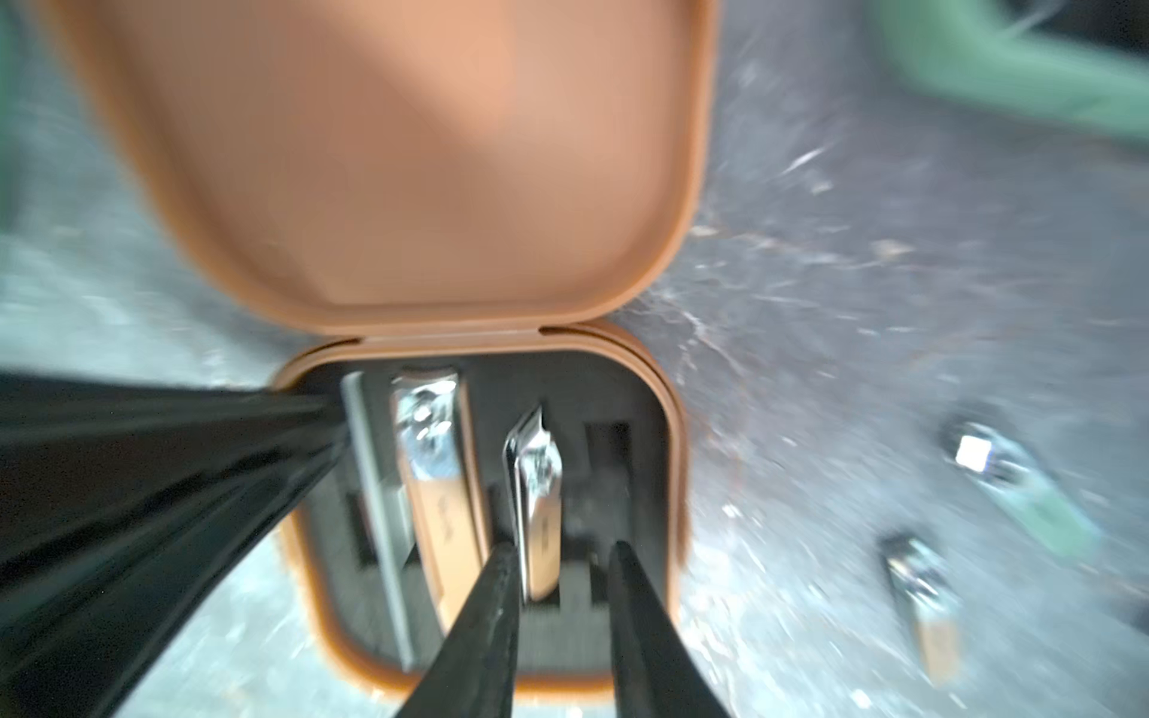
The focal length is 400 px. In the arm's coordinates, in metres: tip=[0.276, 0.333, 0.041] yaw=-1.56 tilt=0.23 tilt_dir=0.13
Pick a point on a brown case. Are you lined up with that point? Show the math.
Brown case: at (425, 173)
Spot straight below the gripper: (570, 511)
Gap right in the image ~ -0.036 m
Gap up in the image ~ 0.087 m
Image right, in the arm's axes = (cos(yaw), sin(yaw)) = (cos(-1.56), sin(-1.56)) = (0.011, -1.000)
Image up, in the arm's axes = (-sin(yaw), cos(yaw)) = (1.000, 0.011)
Move = gap right * image right + gap up * image up = -0.036 * (0.011, -1.000) + 0.087 * (1.000, 0.011) = (0.087, 0.037) m
Target = tip + move = (0.276, 0.333) + (0.087, 0.037) = (0.363, 0.370) m
Length of the move = sqrt(0.087**2 + 0.037**2) = 0.095 m
Lined up (within 0.02 m)? 0.095 >= 0.02, so no
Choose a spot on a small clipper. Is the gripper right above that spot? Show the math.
Small clipper: at (532, 457)
Spot straight below the gripper: (570, 511)
Gap right in the image ~ -0.011 m
Gap up in the image ~ 0.016 m
Image right, in the arm's axes = (cos(yaw), sin(yaw)) = (cos(-1.56), sin(-1.56)) = (0.011, -1.000)
Image up, in the arm's axes = (-sin(yaw), cos(yaw)) = (1.000, 0.011)
Move = gap right * image right + gap up * image up = -0.011 * (0.011, -1.000) + 0.016 * (1.000, 0.011) = (0.016, 0.011) m
Target = tip + move = (0.276, 0.333) + (0.016, 0.011) = (0.292, 0.344) m
Length of the move = sqrt(0.016**2 + 0.011**2) = 0.019 m
Lined up (within 0.02 m)? 0.019 < 0.02, so yes
